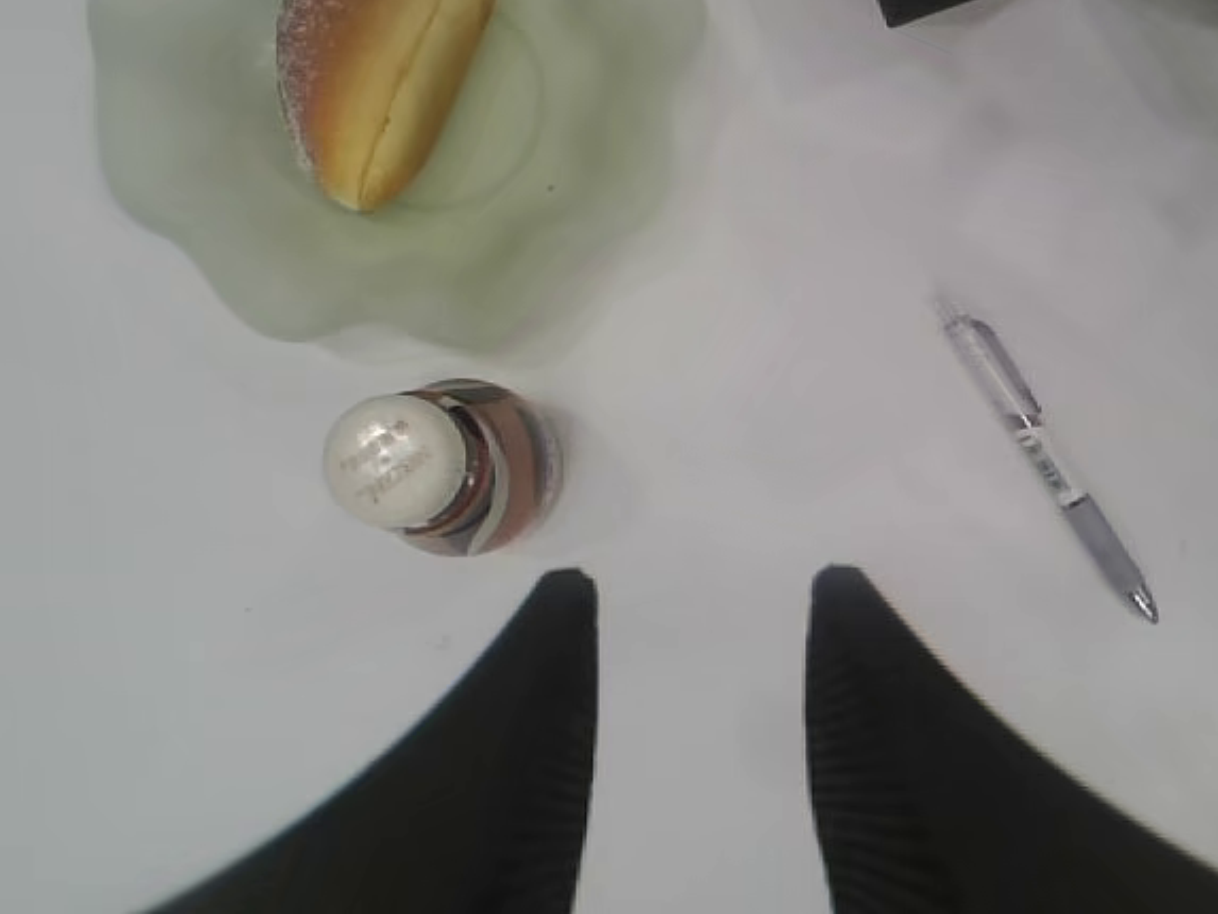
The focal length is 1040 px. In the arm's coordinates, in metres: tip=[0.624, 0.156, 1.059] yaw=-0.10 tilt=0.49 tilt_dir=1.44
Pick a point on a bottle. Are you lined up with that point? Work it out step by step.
Bottle: at (451, 466)
Spot straight below the gripper: (677, 537)
Gap right in the picture ≈ -0.056 m
Gap up in the picture ≈ 0.023 m
Picture right, in the arm's axes = (cos(yaw), sin(yaw)) = (cos(-0.10), sin(-0.10)) = (0.995, -0.100)
Picture up, in the arm's axes = (-sin(yaw), cos(yaw)) = (0.100, 0.995)
Move = gap right × picture right + gap up × picture up = -0.056 × (0.995, -0.100) + 0.023 × (0.100, 0.995) = (-0.053, 0.028) m
Target = tip + move = (0.624, 0.156) + (-0.053, 0.028) = (0.571, 0.184) m
Distance to move = √((-0.053)² + 0.028²) = 0.060 m
Lined up (within 0.02 m)? 0.060 ≥ 0.02, so no
